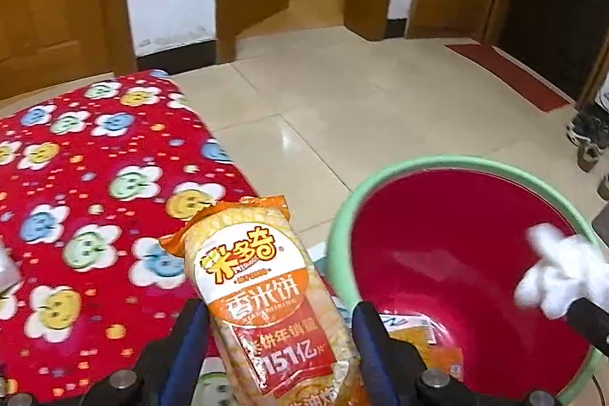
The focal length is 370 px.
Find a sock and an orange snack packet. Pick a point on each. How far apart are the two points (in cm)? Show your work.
Sock: pixel (565, 273), depth: about 15.6 cm
Orange snack packet: pixel (265, 297), depth: about 10.8 cm
Offset in the image plane: about 15.9 cm
Depth offset = 15.6 - 10.8 = 4.8 cm
Straight-line distance = sqrt(offset in the image plane^2 + depth offset^2) = sqrt(15.9^2 + 4.8^2) = 16.6 cm
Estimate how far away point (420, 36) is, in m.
1.96
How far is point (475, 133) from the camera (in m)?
1.32
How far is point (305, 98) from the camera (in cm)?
138.8
